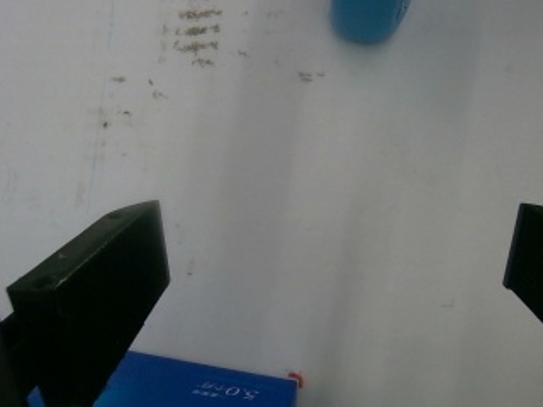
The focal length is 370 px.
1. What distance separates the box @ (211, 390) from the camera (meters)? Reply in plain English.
Maybe 0.204 m.
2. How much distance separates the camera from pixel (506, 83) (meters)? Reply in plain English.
Depth: 0.212 m.
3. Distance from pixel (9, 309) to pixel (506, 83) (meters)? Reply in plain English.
~0.354 m
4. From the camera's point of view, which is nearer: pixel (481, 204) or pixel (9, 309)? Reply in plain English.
Pixel (481, 204), I think.
